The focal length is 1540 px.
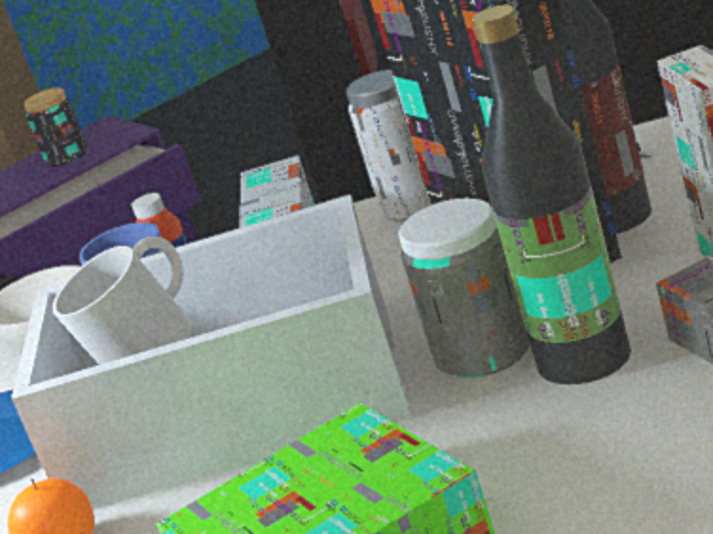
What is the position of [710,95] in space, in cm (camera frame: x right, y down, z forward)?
(27.1, -13.2, 121.4)

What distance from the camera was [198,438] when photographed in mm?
1250

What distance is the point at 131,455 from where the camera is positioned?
4.107ft

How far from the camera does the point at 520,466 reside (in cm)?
115.7

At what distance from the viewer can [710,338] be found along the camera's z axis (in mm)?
1191

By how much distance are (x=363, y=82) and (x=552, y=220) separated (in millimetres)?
447

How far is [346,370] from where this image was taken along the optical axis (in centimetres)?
123.5

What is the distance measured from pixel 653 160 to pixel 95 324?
61.3 centimetres

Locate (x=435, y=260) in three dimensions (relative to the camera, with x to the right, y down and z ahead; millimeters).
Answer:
(62, -5, 1238)

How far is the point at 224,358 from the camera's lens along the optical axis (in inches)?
48.09

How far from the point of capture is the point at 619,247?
1393 mm

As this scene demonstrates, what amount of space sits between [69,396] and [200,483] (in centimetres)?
13.1

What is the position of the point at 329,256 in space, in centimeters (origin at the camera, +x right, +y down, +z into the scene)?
(-2.5, -0.9, 139.8)

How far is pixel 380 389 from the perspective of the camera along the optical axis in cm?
124.5

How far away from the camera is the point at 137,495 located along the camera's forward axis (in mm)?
1268
